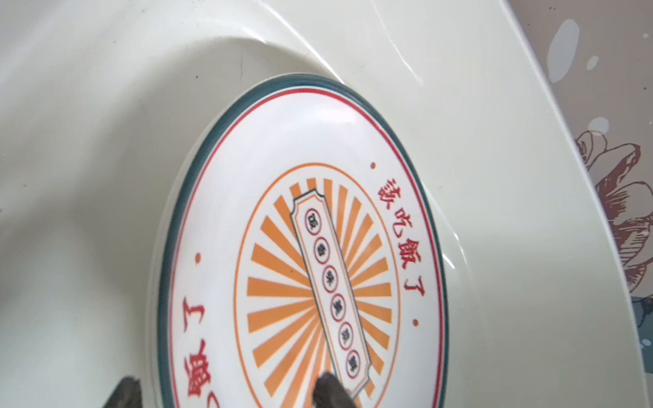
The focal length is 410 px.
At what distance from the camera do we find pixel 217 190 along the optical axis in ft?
0.482

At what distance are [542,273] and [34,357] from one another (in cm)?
27.7

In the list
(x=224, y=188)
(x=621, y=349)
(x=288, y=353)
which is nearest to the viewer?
(x=224, y=188)

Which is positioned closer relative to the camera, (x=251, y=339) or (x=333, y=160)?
(x=251, y=339)

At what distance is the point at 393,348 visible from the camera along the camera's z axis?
229 millimetres

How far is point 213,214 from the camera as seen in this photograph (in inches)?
5.71

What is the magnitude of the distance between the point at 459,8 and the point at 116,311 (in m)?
0.172

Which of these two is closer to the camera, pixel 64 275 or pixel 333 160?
pixel 64 275

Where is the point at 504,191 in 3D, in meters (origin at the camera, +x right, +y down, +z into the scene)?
(0.096, -0.009, 0.266)

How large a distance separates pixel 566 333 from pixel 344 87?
7.64 inches

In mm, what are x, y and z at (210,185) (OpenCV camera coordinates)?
(-42, -6, 144)

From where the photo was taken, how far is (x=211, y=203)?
0.144 meters

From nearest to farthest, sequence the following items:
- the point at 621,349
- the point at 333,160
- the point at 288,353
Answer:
the point at 288,353 → the point at 333,160 → the point at 621,349

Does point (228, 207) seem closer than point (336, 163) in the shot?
Yes

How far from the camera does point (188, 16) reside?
14.1cm

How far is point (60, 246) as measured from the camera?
10.7 centimetres

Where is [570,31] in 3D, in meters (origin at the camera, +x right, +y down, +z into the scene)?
(0.271, -0.190, 0.539)

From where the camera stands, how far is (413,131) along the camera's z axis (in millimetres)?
240

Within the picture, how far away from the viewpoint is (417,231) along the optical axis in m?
0.248

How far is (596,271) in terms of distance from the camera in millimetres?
283

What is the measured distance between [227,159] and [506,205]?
0.608ft

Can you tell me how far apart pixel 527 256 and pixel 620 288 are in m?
0.044

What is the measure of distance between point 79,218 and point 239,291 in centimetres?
6.5
